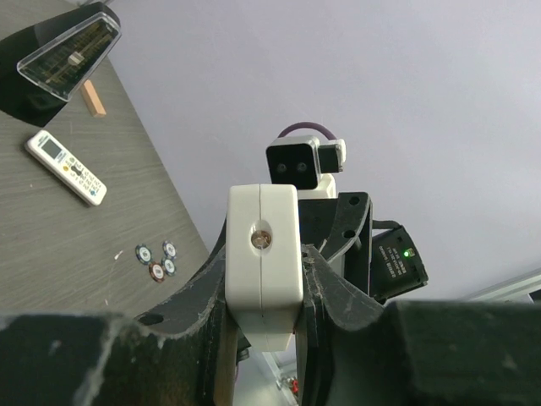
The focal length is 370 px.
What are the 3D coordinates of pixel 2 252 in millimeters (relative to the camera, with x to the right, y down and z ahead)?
(-316, 58, 435)

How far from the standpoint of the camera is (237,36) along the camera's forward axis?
0.829 metres

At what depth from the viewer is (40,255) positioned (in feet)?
1.570

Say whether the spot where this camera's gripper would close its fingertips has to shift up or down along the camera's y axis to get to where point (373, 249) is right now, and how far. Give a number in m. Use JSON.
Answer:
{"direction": "down", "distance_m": 0.024}

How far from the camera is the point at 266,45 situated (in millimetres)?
818

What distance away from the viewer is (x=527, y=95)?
724mm

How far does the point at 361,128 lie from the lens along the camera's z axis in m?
0.801

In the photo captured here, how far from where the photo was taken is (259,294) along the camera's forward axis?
0.092 m

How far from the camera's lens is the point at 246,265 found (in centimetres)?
9.4

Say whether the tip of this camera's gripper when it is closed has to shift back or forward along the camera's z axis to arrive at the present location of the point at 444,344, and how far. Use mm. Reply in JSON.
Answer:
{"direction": "back", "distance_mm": 114}

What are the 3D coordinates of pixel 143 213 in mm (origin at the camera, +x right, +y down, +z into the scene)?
(-248, 21, 717)

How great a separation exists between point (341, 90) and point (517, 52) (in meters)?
0.358

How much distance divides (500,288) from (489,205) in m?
0.185

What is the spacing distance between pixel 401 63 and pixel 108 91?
25.02 inches

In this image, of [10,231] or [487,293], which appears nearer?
[10,231]

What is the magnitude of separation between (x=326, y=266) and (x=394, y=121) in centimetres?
74.0

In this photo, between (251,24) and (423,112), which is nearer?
(423,112)

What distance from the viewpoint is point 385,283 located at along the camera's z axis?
0.318m

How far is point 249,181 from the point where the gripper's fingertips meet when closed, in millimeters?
722

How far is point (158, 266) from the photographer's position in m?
0.684

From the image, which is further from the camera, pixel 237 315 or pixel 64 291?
pixel 64 291

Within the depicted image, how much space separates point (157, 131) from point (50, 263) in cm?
48.5

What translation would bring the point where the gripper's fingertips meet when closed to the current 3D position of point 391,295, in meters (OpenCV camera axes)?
(0.108, 0.064, 0.173)

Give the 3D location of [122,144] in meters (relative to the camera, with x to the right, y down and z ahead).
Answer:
(-0.306, -0.122, 0.760)

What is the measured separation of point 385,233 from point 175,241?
539mm

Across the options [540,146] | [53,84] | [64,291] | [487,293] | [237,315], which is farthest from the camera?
[487,293]

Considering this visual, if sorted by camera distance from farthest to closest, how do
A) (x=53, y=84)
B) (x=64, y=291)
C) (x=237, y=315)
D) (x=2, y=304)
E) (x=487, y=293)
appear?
(x=487, y=293) → (x=53, y=84) → (x=64, y=291) → (x=2, y=304) → (x=237, y=315)
